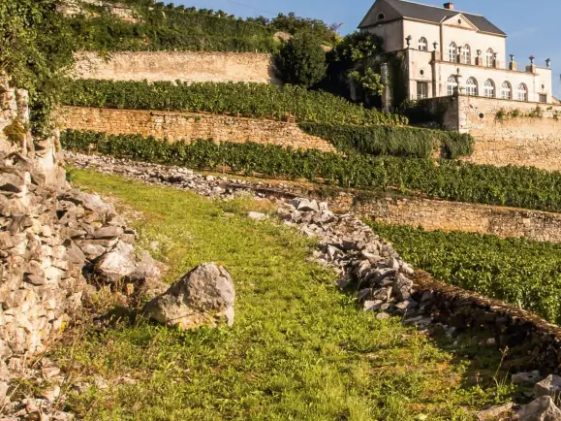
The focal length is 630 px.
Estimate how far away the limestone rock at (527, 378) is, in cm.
703.1
